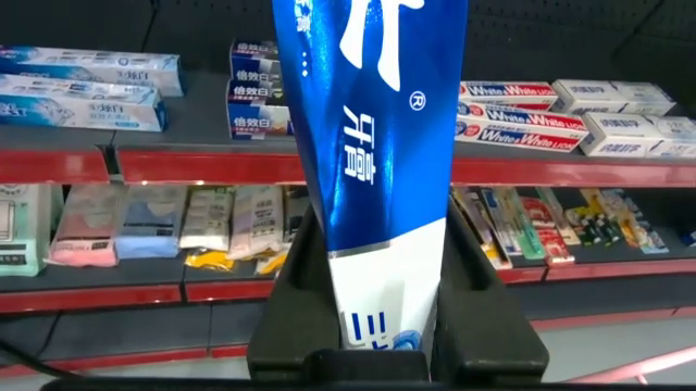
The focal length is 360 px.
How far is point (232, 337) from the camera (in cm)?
107.5
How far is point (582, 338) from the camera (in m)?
1.329
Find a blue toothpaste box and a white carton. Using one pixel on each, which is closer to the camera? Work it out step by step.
Blue toothpaste box: pixel (49, 102), depth ≈ 38.3 cm
White carton: pixel (530, 96), depth ≈ 53.0 cm
Comparison: 38.3 < 53.0
Answer: blue toothpaste box
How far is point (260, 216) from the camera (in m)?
0.775
